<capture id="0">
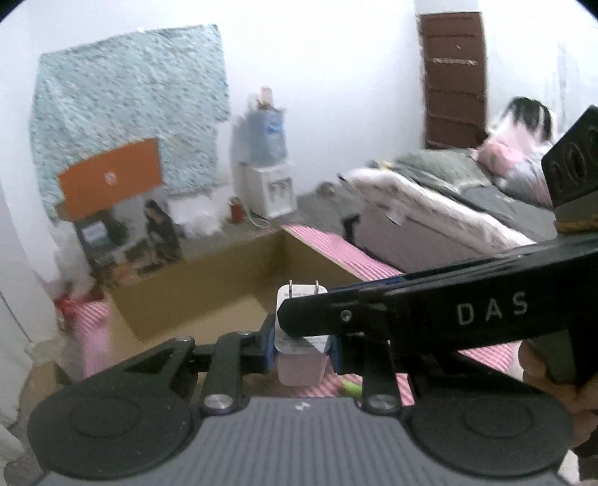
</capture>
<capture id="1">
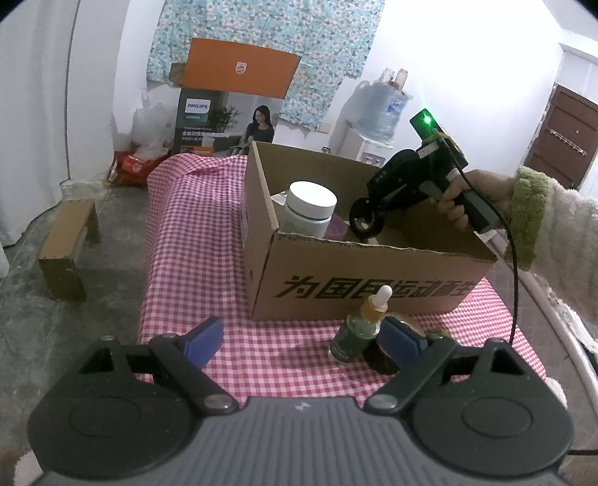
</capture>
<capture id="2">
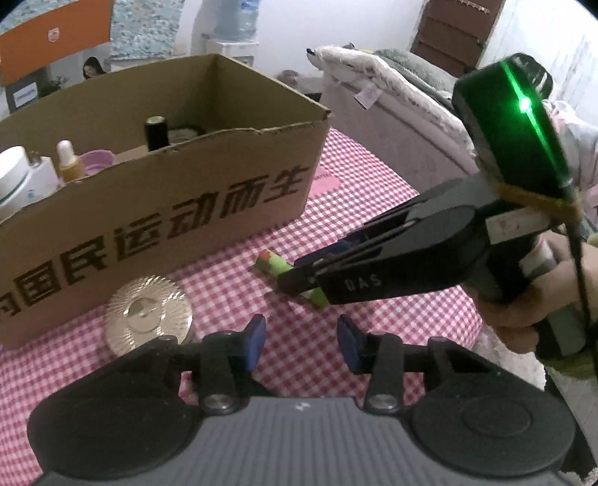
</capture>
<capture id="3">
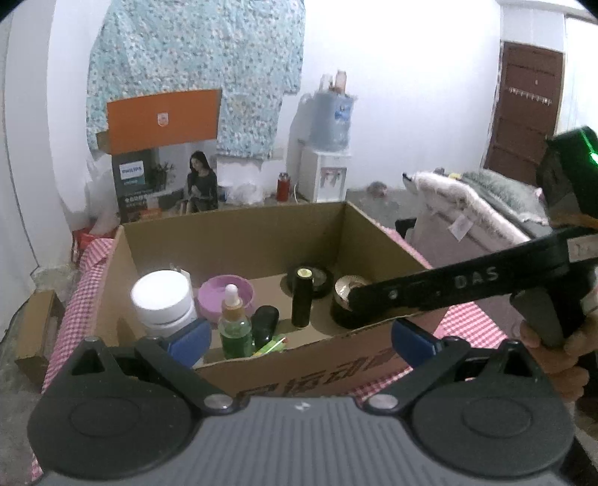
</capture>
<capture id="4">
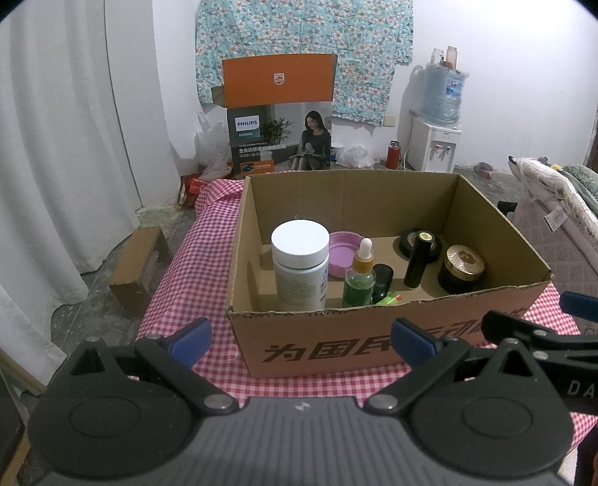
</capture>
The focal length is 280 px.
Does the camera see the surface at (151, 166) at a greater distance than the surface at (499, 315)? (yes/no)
yes

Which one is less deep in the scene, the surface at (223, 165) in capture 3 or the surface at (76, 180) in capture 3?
surface at (76, 180) in capture 3

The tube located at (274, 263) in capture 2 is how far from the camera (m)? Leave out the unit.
0.22

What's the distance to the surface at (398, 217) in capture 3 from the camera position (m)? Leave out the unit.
1.93

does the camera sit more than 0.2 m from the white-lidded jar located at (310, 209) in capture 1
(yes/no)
yes

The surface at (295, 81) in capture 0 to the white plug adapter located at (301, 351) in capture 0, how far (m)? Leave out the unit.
2.26

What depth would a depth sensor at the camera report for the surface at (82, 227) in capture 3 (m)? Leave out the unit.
1.20

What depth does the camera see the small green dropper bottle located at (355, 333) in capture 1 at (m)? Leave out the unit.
0.24

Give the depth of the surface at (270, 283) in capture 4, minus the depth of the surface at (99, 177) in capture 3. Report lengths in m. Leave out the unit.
-0.93

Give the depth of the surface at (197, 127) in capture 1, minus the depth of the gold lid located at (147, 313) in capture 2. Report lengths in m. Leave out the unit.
0.90

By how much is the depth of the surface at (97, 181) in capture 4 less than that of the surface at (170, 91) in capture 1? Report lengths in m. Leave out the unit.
0.38

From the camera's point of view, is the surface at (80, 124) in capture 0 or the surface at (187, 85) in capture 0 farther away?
surface at (187, 85) in capture 0

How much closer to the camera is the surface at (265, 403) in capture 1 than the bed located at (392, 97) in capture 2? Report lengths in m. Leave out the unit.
0.50

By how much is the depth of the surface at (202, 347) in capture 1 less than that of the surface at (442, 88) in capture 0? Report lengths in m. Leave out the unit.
2.36

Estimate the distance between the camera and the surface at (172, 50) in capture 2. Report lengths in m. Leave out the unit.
1.28

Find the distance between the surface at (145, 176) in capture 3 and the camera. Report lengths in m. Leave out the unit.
0.97

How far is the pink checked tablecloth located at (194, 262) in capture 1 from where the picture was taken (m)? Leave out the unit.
0.31

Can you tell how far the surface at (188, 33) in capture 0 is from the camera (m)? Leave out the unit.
1.30

